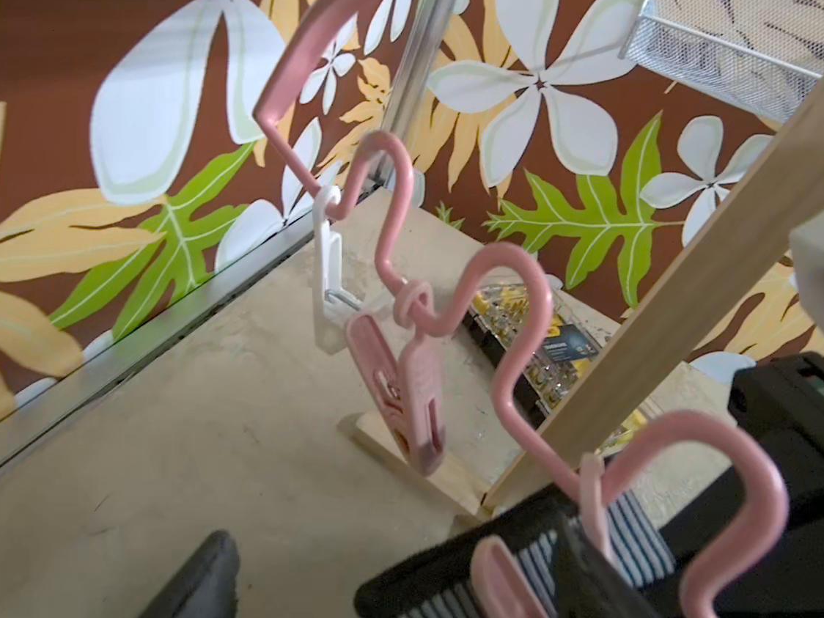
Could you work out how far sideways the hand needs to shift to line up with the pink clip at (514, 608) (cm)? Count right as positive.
+2.5
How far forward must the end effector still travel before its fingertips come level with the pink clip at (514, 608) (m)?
0.006
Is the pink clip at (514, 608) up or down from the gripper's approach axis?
down
